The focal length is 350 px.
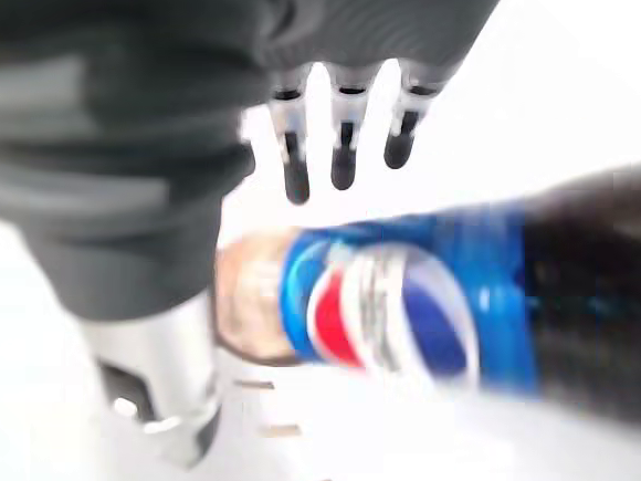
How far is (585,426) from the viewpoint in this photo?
0.486 feet

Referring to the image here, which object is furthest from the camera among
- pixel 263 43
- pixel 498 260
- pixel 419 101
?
pixel 419 101

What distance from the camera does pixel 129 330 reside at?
0.220 ft

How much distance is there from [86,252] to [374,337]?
0.07 metres

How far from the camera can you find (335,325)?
0.10 meters

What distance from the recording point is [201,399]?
87 millimetres

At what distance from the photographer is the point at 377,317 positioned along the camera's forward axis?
89 millimetres

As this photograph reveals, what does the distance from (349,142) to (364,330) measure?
94 mm

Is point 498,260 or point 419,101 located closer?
point 498,260

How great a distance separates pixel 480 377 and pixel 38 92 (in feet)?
0.34

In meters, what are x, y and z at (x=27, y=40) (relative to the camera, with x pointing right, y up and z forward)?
(-0.033, 0.022, 0.038)

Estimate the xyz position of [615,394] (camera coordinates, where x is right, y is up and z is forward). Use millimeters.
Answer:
(67, -35, 82)

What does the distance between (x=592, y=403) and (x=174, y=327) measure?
101mm

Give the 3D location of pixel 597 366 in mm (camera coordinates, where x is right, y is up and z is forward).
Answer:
(62, -28, 81)

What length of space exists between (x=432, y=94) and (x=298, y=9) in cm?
8.6

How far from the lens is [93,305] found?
0.204 feet

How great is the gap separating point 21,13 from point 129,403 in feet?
0.25

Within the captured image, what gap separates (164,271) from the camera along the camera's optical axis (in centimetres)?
6.1

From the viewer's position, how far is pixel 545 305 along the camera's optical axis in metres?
0.08

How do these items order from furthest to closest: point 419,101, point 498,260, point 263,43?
point 419,101 → point 498,260 → point 263,43

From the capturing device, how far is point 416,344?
0.286ft

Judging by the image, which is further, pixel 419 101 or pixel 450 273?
pixel 419 101

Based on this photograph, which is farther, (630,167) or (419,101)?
(419,101)
